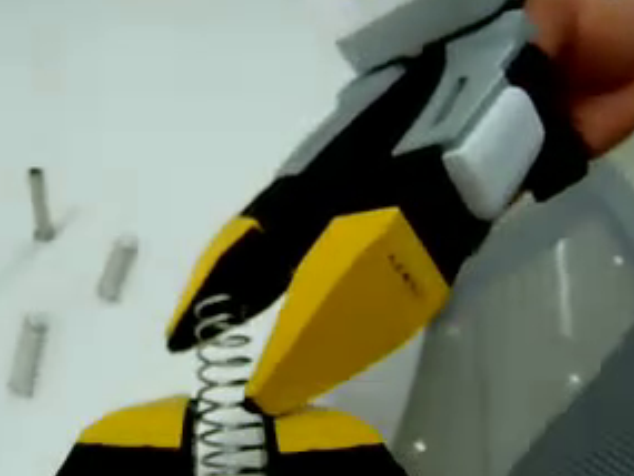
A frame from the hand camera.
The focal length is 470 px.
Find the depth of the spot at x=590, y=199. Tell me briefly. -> The spot at x=590, y=199 sits about 11.3 in away.
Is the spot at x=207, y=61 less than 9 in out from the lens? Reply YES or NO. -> NO
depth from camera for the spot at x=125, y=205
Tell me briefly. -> Depth: 13.4 in.
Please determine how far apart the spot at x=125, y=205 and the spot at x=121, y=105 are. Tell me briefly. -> The distance is about 6.4 in.
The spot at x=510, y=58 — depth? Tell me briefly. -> The spot at x=510, y=58 sits about 4.6 in away.
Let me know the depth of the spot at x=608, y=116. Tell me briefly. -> 6.5 in from the camera.
